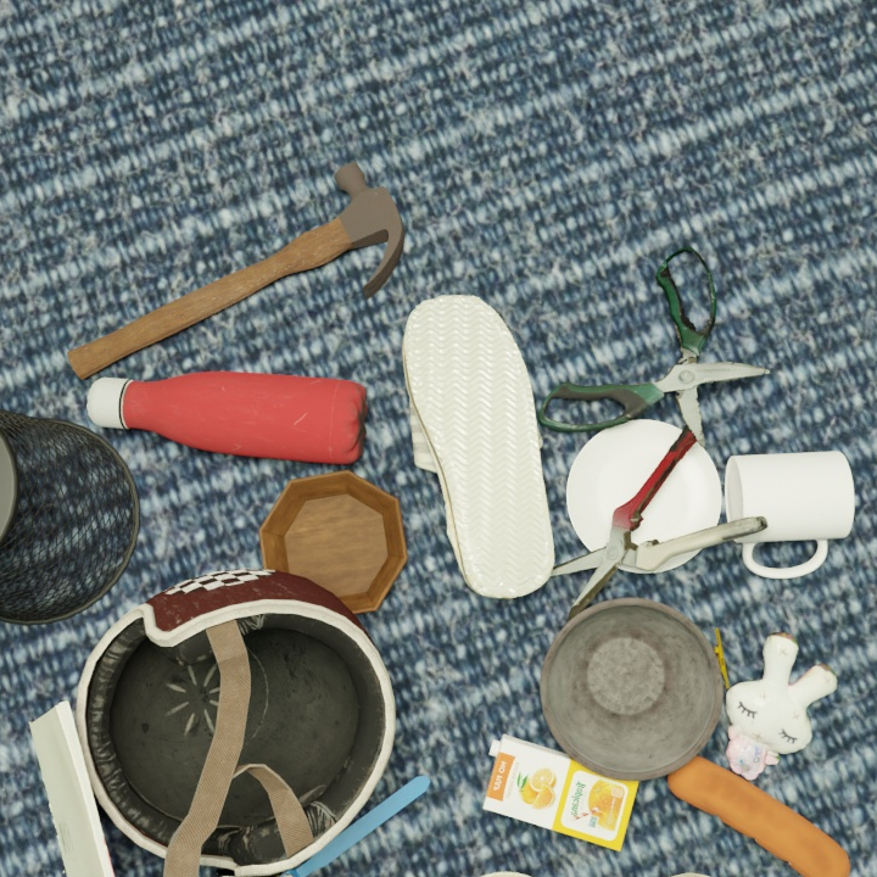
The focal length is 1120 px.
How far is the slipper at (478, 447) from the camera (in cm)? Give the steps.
Edges: (459, 294), (501, 599)
Physical span across the line of sight ≈ 26.7 cm
Apparent span = √((501 − 459)² + (599 − 294)²) = 308 px
Depth = focal length × physical span / apparent span = 1120 × 26.7 / 308 = 97.1 cm
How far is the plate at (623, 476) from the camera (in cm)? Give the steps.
Edges: (566, 485), (721, 485)
Physical span across the line of sight ≈ 13.6 cm
Apparent span = 721 − 566 = 155 px
Depth = focal length × physical span / apparent span = 1120 × 13.6 / 155 = 98.3 cm
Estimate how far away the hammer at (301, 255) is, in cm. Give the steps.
Edges: (81, 378), (367, 185)
Physical span across the line of sight ≈ 31.2 cm
Apparent span = √((367 − 81)² + (378 − 185)²) = 345 px
Depth = focal length × physical span / apparent span = 1120 × 31.2 / 345 = 101.3 cm
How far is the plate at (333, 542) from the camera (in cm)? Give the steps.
Edges: (275, 502), (403, 567)
Physical span across the line of sight ≈ 12.4 cm
Apparent span = √((403 − 275)² + (567 − 502)²) = 144 px
Depth = focal length × physical span / apparent span = 1120 × 12.4 / 144 = 96.4 cm
